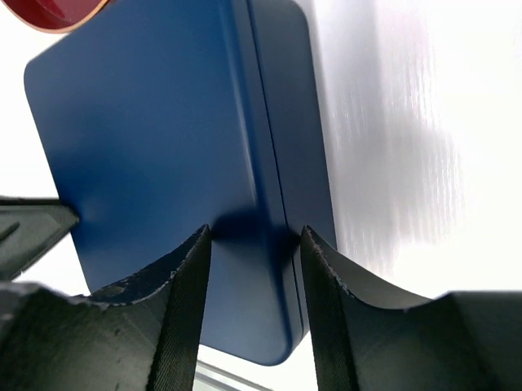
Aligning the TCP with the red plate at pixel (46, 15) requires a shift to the left.
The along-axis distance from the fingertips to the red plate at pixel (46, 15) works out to 20cm.
